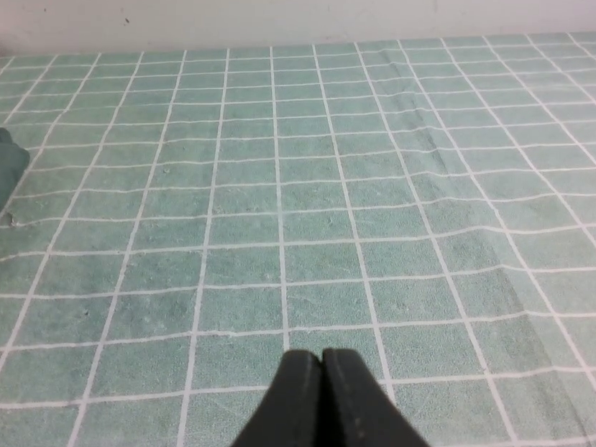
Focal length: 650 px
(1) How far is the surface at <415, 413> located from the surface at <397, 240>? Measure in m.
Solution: 0.14 m.
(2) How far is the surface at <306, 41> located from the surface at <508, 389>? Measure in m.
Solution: 0.54 m.
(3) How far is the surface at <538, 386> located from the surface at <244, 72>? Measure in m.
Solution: 0.47 m.
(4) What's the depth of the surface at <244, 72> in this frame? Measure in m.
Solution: 0.68 m.
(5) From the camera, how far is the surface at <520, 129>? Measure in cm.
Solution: 56 cm.
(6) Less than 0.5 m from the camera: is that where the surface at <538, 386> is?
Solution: Yes.
